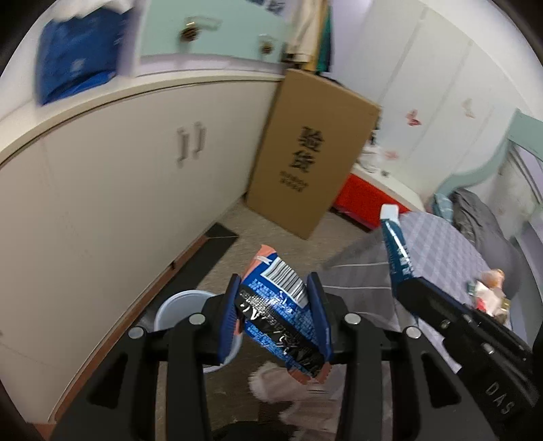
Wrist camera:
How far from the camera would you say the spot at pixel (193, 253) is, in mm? The distance from the camera to the spot at pixel (193, 253) is 949 mm.
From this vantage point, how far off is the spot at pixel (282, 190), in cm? Relative to the camera, the spot at pixel (282, 190) sits at a depth of 109.2 cm.
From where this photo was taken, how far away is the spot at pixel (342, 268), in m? In camera coordinates, the spot at pixel (342, 268) has a depth of 0.326 m.
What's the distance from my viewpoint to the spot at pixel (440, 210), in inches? The spot at pixel (440, 210) has a depth from the camera of 47.0 in.
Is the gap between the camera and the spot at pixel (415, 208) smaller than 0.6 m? Nope.
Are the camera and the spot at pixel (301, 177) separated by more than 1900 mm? Nope.
